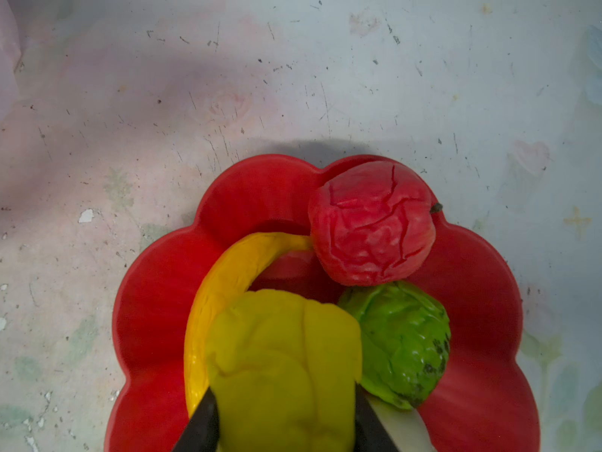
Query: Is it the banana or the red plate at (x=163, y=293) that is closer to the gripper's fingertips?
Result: The banana
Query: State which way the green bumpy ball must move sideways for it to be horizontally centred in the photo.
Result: Left
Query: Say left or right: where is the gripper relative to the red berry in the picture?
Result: Left
